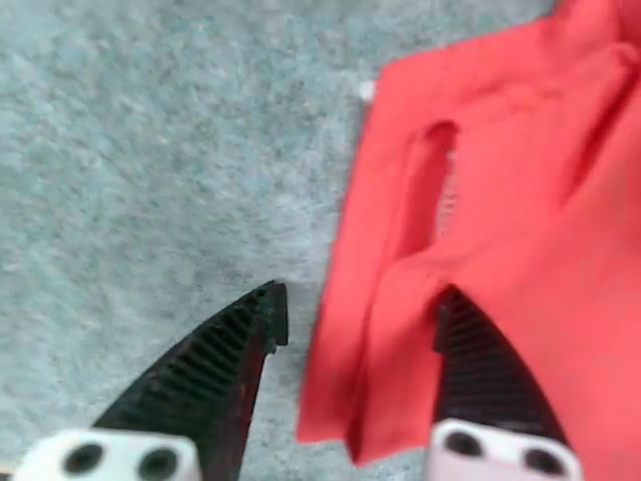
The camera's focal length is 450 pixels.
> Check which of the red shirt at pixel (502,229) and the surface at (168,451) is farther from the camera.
The red shirt at pixel (502,229).
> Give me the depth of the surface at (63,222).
About 11.0 cm.
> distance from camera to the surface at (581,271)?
About 11.0 cm.
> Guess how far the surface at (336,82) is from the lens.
About 9.3 cm.
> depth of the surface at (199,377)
About 9.2 cm.
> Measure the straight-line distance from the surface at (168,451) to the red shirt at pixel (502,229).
About 8.3 cm.
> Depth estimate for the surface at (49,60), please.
About 9.3 cm.
